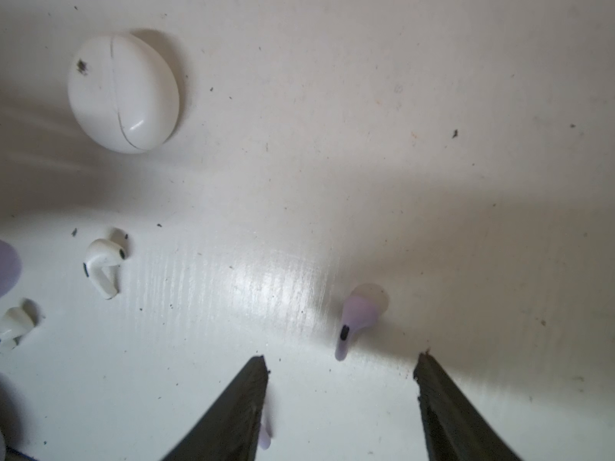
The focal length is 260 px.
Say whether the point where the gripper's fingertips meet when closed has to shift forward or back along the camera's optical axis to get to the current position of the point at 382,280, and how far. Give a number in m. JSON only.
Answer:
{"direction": "forward", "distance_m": 0.023}

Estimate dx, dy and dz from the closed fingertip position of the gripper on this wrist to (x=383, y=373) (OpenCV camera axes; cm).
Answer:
(2.6, 1.7, 2.9)

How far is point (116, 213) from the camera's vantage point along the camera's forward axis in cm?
15.5

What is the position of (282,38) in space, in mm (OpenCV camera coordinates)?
(-10, -80, 115)

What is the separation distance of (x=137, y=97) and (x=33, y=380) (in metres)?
0.187

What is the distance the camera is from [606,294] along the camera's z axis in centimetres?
9.0

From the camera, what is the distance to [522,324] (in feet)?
0.333

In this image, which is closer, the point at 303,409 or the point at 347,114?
the point at 347,114

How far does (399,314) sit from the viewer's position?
0.386 ft

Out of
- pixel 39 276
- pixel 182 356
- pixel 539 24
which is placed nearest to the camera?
pixel 539 24

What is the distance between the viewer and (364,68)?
0.107 metres

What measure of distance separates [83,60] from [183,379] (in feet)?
0.503

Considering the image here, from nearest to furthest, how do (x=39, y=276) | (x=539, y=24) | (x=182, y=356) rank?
(x=539, y=24)
(x=182, y=356)
(x=39, y=276)

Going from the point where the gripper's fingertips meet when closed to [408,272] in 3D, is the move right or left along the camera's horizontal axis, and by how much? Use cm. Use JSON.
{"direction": "right", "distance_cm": 3.5}

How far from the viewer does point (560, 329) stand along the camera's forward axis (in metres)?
0.097

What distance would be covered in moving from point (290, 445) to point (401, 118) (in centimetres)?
16.5

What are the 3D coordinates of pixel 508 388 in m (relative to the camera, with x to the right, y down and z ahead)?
(0.091, 0.067, 0.107)

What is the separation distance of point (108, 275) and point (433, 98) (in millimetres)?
186

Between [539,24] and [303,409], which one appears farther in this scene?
[303,409]

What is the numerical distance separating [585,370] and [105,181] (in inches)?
9.67

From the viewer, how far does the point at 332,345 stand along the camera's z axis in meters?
0.130

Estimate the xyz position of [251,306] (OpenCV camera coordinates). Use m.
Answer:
(-0.027, 0.036, 0.139)

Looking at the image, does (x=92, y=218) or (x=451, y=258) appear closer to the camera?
(x=451, y=258)

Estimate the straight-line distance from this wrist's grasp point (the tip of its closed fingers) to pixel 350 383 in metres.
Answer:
0.043

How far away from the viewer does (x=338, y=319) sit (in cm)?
12.7

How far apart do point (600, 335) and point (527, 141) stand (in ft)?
0.268

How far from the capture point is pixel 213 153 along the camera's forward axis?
0.132m
